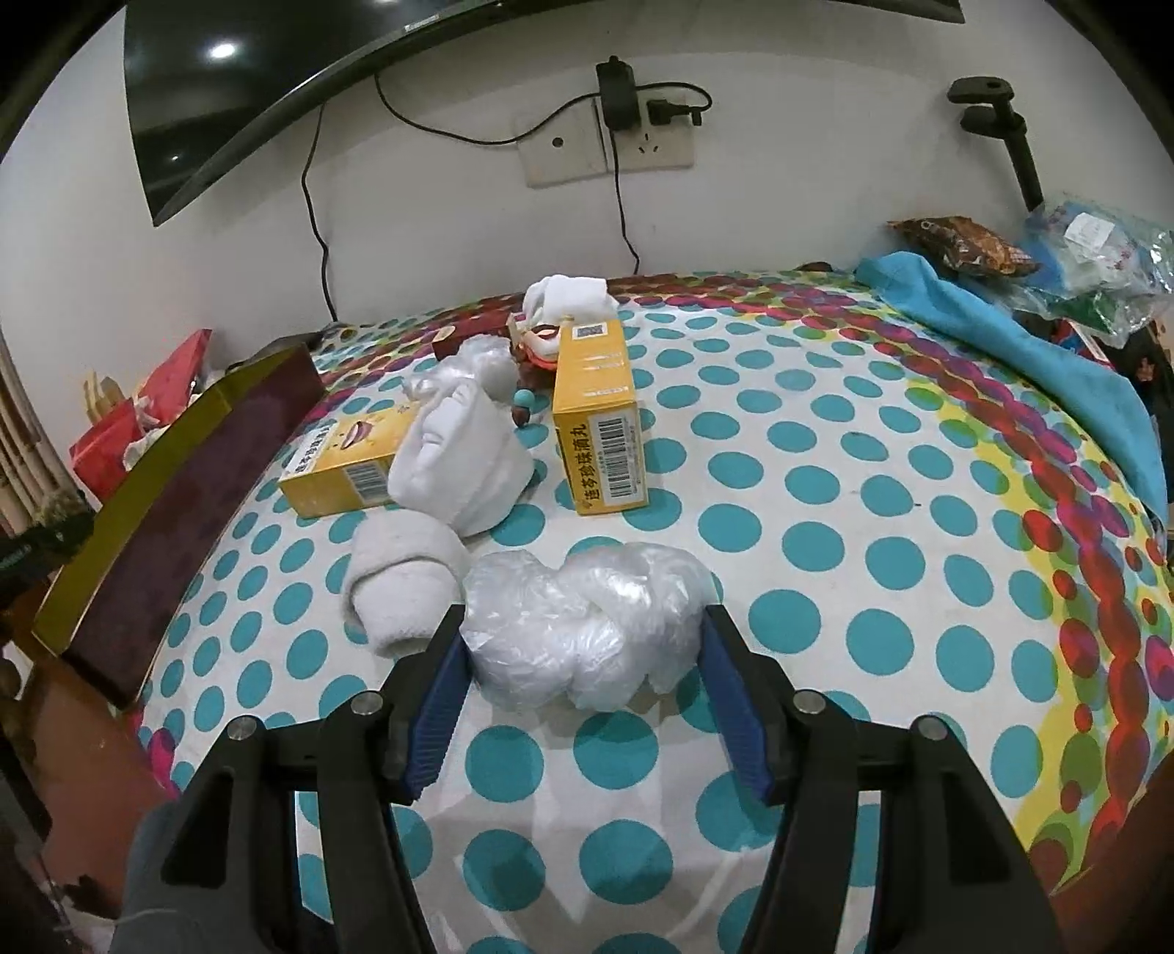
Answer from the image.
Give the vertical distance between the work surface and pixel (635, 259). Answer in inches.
0.7 in.
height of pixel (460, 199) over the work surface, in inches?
4.9 in.
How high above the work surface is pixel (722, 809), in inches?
0.0 in.
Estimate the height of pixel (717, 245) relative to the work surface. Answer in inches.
1.0 in.
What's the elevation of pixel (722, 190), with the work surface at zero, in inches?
3.4 in.
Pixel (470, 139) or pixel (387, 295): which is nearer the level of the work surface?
Pixel (387, 295).
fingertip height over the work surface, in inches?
0.6 in.
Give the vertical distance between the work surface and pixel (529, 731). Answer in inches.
0.0 in.
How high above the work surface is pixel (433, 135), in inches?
8.2 in.
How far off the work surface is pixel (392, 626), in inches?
1.2 in.
